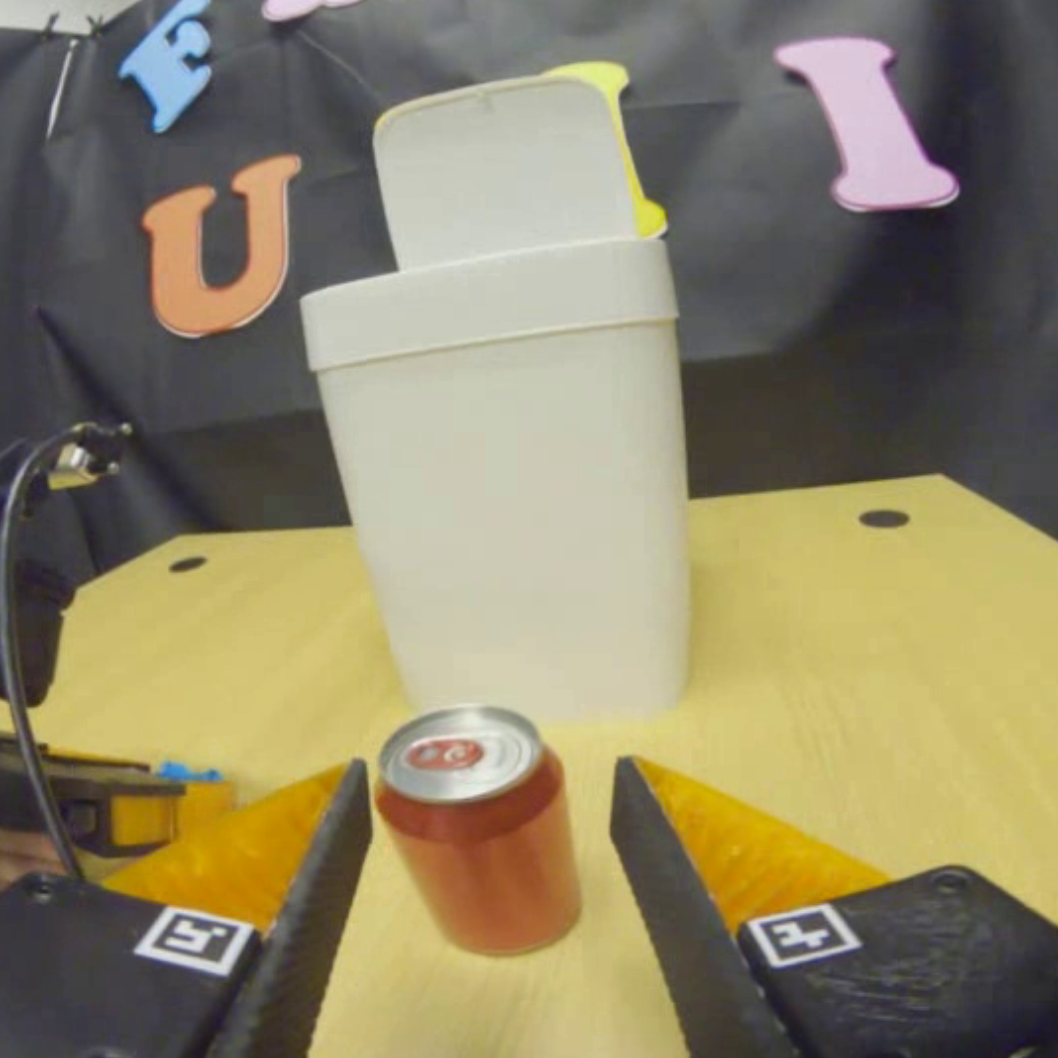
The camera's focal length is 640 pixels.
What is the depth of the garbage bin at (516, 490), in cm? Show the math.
Real size: about 18.4 cm
Edges: (331, 442), (680, 378)
Size in the image = sqrt((680 - 331)^2 + (442 - 378)^2) = 355 px
Distance = focal length * real size / size in the image = 640 * 18.4 / 355 = 33.2 cm
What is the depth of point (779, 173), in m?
0.593
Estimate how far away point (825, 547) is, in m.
0.537
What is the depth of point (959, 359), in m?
0.583
